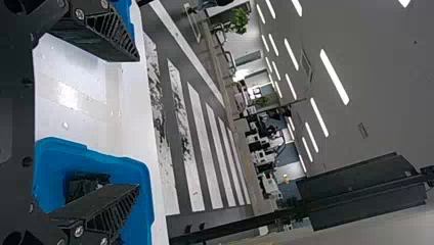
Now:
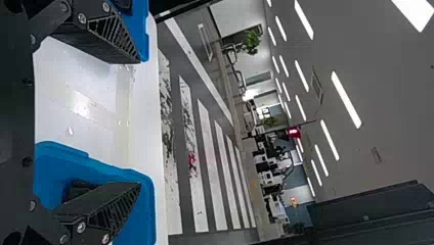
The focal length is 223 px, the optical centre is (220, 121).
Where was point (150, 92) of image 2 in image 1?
[140, 80]
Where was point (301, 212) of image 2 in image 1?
[293, 187]
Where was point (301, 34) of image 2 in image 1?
[289, 10]
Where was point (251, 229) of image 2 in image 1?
[246, 205]
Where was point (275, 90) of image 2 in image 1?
[266, 69]
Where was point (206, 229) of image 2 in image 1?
[202, 208]
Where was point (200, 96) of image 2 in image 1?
[189, 79]
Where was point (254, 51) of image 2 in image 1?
[243, 30]
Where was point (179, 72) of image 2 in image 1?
[167, 56]
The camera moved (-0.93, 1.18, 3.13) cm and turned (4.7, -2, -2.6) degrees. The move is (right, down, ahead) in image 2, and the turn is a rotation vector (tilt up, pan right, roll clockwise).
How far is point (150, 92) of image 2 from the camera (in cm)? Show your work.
Same point in image 1: (140, 80)
Lens distortion: small
Without the rotation = (140, 80) rotated by (-4.7, 2, 2.6) degrees = (151, 96)
Shift in y = 96 − 92 = 4 px, too small to triangulate
Depth by eye ≈ 70.9 cm
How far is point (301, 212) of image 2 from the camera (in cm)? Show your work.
Same point in image 1: (293, 187)
Lens distortion: small
Without the rotation = (293, 187) rotated by (-4.7, 2, 2.6) degrees = (300, 212)
Shift in x = 300 − 301 = -1 px, too small to triangulate
Depth by eye ≈ 1134.0 cm
